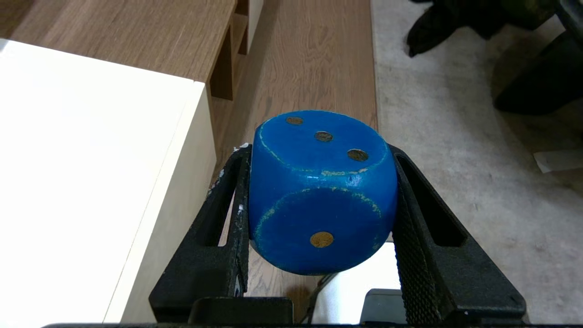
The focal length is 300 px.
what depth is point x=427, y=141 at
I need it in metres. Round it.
About 1.03 metres.

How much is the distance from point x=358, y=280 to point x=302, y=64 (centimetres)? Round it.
About 81 centimetres.

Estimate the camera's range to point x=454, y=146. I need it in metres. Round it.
About 1.04 metres.

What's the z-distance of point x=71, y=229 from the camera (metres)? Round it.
About 0.38 metres.

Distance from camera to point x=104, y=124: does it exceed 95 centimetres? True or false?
False.

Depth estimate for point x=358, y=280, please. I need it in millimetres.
About 563 millimetres.

